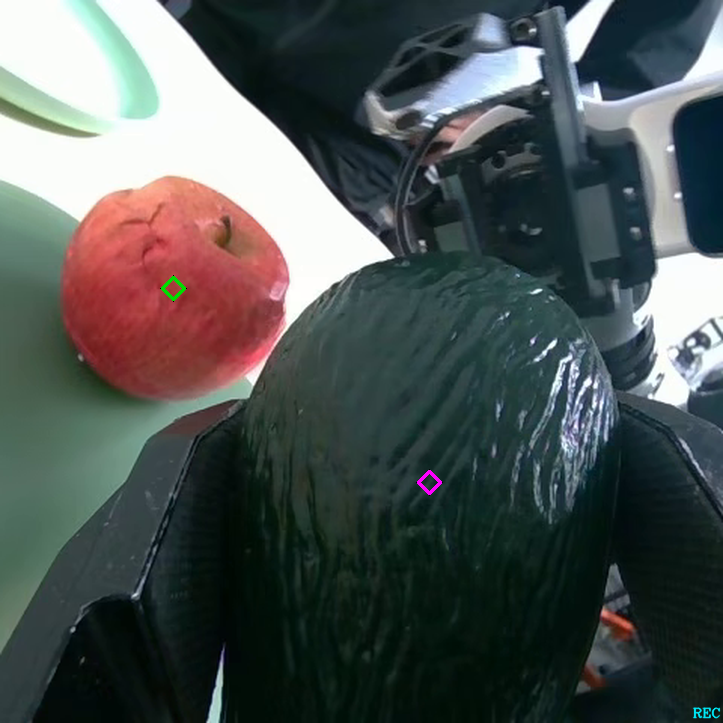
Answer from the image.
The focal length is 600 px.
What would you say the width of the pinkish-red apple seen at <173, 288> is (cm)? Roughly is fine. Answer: Approx. 7 cm.
